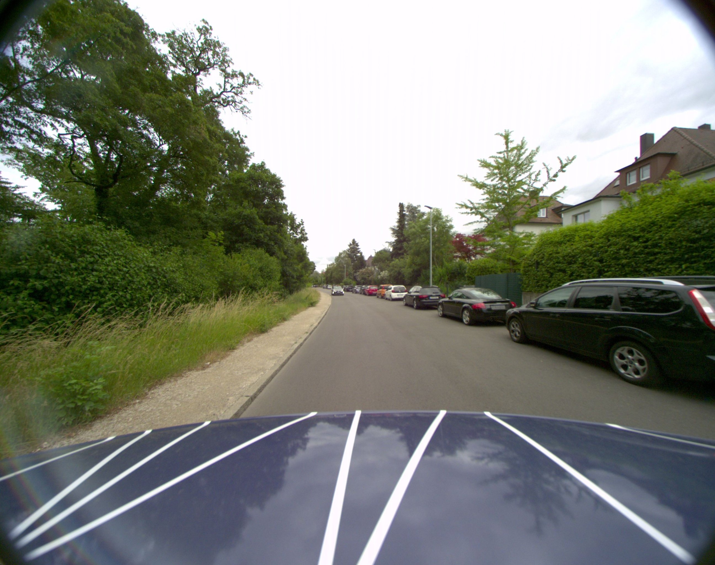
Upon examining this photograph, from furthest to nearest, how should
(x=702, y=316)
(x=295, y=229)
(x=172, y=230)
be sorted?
(x=295, y=229), (x=172, y=230), (x=702, y=316)

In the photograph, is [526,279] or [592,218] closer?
[526,279]

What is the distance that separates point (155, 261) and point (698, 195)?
13.4m

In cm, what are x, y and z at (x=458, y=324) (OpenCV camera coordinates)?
(398, 156, 1000)

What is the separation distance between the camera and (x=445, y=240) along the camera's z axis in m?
26.6

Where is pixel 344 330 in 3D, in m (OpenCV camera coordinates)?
(-0.53, 1.68, 9.26)

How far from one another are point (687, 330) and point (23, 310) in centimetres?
899

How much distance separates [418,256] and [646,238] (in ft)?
70.7

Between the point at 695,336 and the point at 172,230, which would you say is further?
the point at 172,230

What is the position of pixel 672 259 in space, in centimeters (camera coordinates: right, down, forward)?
(790, -65, 634)

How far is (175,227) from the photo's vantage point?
10.8 meters

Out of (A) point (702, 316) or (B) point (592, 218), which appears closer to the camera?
(A) point (702, 316)

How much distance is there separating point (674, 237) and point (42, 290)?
1246 centimetres

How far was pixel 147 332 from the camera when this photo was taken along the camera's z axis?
182 inches

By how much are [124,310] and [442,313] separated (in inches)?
412

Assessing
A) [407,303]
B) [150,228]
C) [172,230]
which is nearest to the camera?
[150,228]

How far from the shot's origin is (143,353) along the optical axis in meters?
4.22

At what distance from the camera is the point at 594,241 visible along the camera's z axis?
8.11 metres

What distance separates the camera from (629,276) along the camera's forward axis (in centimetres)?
671

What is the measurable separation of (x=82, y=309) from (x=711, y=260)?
12057 mm

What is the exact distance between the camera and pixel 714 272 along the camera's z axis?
5.22 meters

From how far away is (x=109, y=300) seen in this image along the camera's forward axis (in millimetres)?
4654

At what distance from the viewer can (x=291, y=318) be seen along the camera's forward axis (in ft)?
40.2
